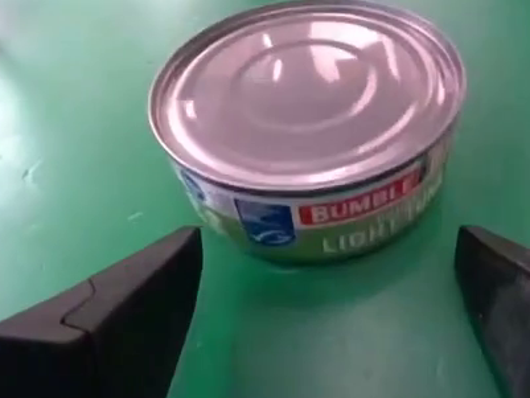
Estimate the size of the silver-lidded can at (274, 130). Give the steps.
Physical size: about 7.1 cm
Edges: (153, 130), (451, 130)
Size in the image = 451 - 153 = 298 px
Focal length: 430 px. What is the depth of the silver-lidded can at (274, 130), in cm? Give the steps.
Distance = focal length * physical size / size in the image = 430 * 7.1 / 298 = 10.2 cm
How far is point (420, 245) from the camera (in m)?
0.12
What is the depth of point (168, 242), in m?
0.09
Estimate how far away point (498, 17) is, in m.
0.18
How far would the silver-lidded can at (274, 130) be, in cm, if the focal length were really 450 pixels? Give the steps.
Distance = focal length * physical size / size in the image = 450 * 7.1 / 298 = 10.7 cm
